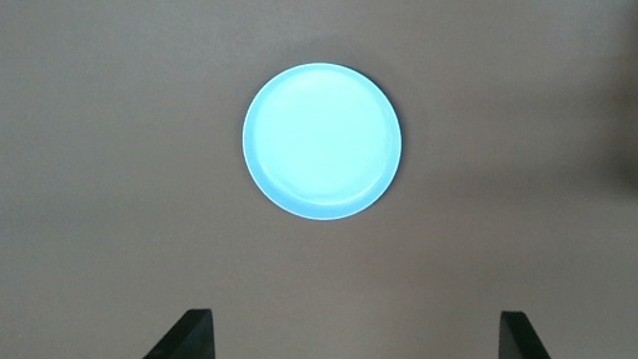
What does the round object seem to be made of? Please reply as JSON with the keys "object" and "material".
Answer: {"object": "round object", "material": "probably smooth plastic"}
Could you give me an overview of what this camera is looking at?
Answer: The camera looks down at a plain grey-brown surface with a single round, light blue dish-like object on it. Two dark gripper fingers poke in from the bottom edge, and there is a soft shadow along the right side.
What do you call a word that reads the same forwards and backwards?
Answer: A palindrome
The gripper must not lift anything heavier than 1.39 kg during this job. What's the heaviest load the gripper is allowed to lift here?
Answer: 1.39 kg
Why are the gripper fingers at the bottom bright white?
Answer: They aren't white; they're dark, nearly black.
How far do the fingertips need to slide left or right to match up with the empty blue plate at (320, 139), in centimeters? Reply in plain English.
Answer: Roughly 6.9 centimeters left for the empty blue plate at (320, 139).
